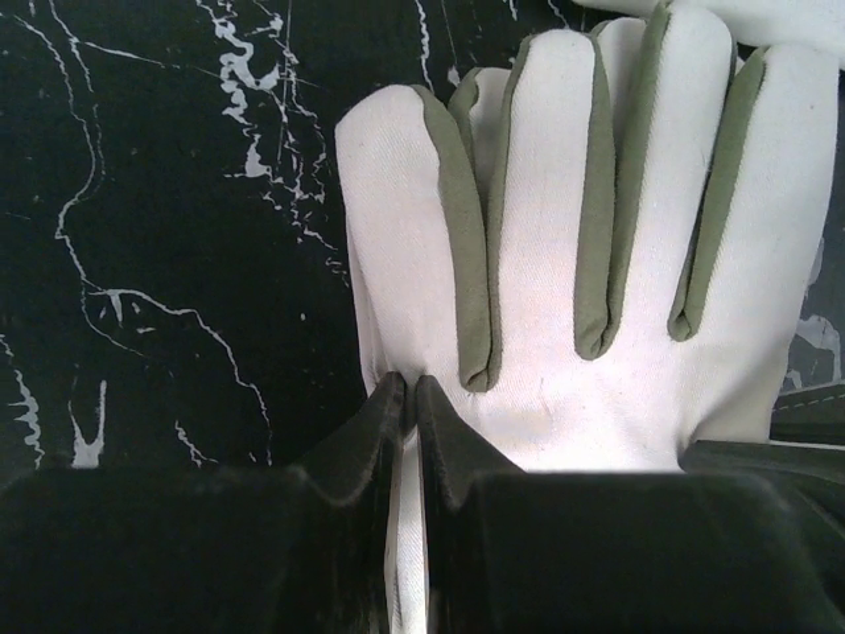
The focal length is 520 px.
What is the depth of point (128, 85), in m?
0.13
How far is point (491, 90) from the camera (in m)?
0.14
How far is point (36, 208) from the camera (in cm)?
13.0
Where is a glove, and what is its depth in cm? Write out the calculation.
Location: (582, 245)
Edges: (349, 237), (819, 237)
Size in the image = 819 − 349 = 470 px
Actual size ≈ 13.1 cm
Distance from the camera = focal length × actual size / size in the image = 520 × 13.1 / 470 = 14.5 cm
